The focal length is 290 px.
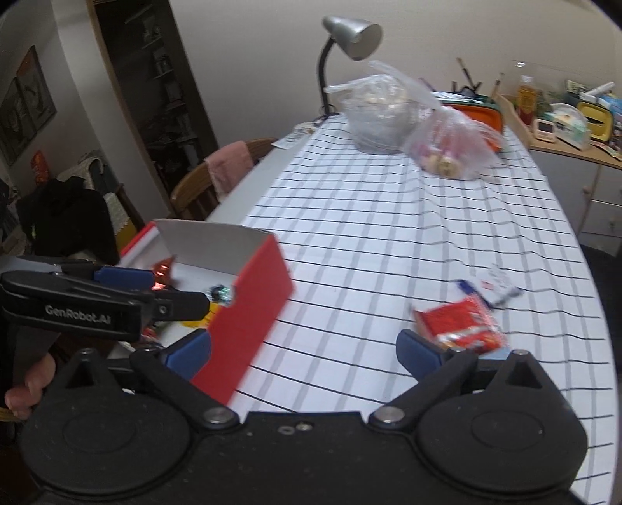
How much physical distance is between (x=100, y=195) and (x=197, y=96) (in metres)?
1.39

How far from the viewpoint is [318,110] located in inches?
40.37

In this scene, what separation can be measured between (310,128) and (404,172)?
46.2cm

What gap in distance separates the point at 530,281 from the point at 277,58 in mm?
1099

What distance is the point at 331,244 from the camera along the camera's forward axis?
1.584 feet

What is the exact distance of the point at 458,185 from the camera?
53.2cm

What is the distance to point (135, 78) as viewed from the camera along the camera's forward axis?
7.510ft

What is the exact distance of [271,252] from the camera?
0.36 metres

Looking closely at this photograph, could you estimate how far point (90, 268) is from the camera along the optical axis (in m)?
0.20

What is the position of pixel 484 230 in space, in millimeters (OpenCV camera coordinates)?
(305, -58, 425)

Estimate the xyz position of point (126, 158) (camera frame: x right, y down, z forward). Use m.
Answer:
(-1.300, -0.772, 1.712)

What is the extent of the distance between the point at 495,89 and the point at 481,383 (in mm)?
788

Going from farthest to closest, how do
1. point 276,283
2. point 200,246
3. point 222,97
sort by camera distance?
point 222,97 > point 200,246 > point 276,283

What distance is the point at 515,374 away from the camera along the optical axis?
0.231 feet

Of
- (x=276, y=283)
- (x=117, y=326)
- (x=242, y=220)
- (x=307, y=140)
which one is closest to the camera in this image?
(x=117, y=326)

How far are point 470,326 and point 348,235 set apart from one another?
0.27m

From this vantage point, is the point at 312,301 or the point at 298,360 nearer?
the point at 298,360

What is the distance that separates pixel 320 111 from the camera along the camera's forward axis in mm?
1029

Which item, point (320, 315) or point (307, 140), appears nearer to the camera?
point (320, 315)

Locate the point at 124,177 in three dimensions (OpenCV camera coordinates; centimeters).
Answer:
(-130.5, -62.9, 171.7)

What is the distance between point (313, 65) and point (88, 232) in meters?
1.50

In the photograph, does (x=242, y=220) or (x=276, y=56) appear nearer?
(x=242, y=220)

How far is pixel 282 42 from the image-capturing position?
0.86 metres
